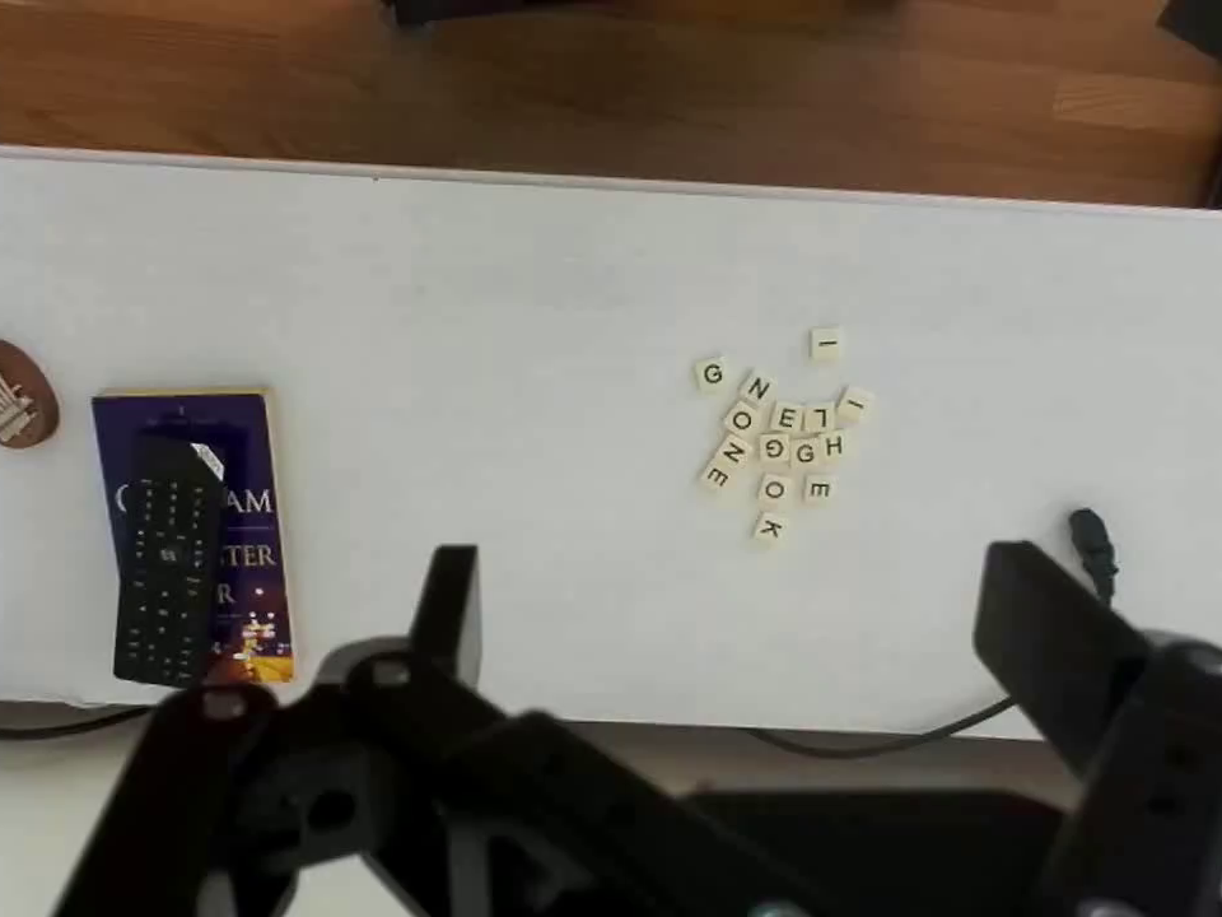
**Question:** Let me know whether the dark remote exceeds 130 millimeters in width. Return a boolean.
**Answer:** False

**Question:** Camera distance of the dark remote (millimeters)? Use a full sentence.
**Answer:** From where the picture was taken, the dark remote is about 569 millimeters away.

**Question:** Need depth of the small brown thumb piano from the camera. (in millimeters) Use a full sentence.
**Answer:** From the lens, the small brown thumb piano is about 588 millimeters away.

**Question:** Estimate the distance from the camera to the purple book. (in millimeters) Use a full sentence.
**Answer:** In this image, the depth of the purple book is roughly 571 millimeters.

